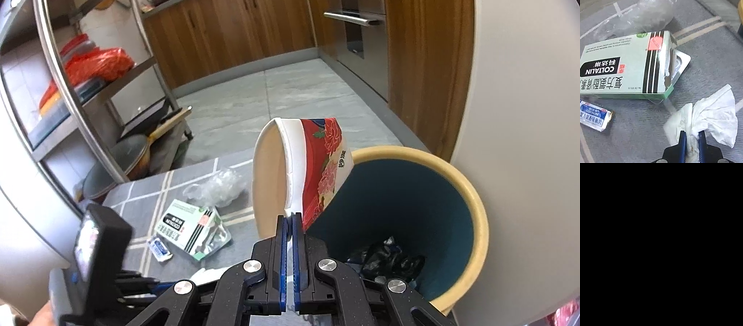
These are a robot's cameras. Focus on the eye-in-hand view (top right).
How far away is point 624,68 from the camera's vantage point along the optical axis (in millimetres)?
147

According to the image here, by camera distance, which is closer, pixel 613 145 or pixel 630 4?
pixel 613 145

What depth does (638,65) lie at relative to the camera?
145 millimetres

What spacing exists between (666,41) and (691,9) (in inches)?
4.63

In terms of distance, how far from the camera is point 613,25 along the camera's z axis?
0.23 meters

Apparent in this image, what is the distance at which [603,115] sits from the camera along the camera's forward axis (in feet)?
0.48

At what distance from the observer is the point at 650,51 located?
0.482ft

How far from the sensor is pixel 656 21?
0.18 m

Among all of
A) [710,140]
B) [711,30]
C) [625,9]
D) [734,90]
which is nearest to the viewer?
[710,140]

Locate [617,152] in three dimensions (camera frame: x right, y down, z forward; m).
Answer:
(-0.052, 0.074, 0.137)

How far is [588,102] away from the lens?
167mm

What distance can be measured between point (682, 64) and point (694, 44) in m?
0.04

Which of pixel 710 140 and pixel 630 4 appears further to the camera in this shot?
pixel 630 4

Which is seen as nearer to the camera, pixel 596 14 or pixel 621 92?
pixel 621 92

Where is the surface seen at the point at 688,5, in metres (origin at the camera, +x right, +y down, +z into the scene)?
(0.041, -0.137, 0.226)

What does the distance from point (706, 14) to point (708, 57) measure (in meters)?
0.09

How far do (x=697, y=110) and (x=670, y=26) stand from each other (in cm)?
13.9

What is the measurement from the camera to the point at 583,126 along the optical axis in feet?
0.51

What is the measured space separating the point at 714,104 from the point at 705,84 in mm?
37

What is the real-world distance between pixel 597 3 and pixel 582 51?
70.2cm

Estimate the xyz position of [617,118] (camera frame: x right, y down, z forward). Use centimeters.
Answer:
(-5.2, 4.0, 15.4)

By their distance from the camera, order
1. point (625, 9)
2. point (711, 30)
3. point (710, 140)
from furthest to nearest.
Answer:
point (625, 9)
point (711, 30)
point (710, 140)

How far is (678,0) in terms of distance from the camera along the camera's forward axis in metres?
0.24
